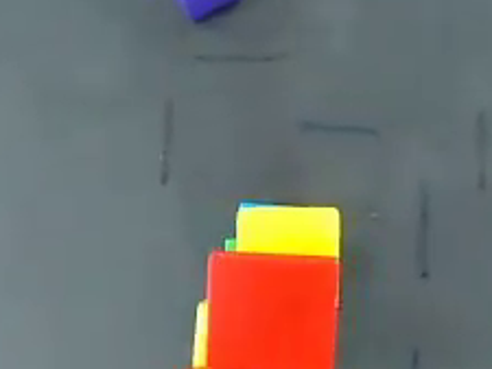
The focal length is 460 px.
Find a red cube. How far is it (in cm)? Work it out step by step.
Location: (274, 302)
Opposite edges: (208, 313), (337, 320)
Size in pixels = sqrt((337 - 208)^2 + (320 - 313)^2) = 129 px
Actual size ≈ 3.0 cm
Depth = focal length * actual size / size in pixels = 460 * 3.0 / 129 = 10.7 cm
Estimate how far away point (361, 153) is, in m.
0.221
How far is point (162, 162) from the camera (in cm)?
22.8
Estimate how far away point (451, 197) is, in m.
0.217
